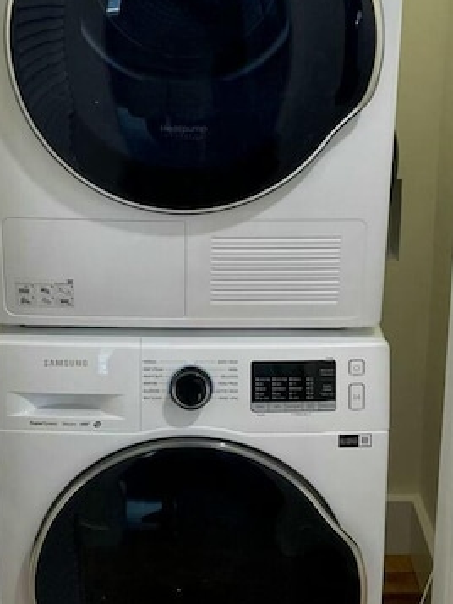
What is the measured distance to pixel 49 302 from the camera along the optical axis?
5.48 feet

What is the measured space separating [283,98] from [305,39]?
90mm

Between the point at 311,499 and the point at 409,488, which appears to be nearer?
the point at 311,499

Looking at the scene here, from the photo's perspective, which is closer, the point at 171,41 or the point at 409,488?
the point at 171,41

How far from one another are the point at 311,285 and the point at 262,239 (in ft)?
0.35

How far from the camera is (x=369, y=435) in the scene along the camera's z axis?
170 cm

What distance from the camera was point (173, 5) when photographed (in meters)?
1.48

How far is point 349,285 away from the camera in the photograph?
1672 mm

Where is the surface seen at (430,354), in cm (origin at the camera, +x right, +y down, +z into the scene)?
(43, 11, 237)

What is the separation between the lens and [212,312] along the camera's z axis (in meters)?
1.68

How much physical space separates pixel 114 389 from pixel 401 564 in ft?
3.66

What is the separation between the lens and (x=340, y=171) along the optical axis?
1599mm

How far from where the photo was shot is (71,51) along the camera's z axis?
1.50 meters

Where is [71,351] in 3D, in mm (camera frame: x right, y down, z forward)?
(-236, 73, 1672)

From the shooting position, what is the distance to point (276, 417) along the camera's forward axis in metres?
1.69

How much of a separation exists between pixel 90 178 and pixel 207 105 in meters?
0.20

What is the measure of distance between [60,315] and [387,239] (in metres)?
0.55

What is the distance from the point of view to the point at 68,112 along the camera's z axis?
5.04 feet

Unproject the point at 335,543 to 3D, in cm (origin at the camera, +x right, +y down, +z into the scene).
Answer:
(17, 36, 174)

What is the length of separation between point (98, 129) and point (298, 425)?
541mm
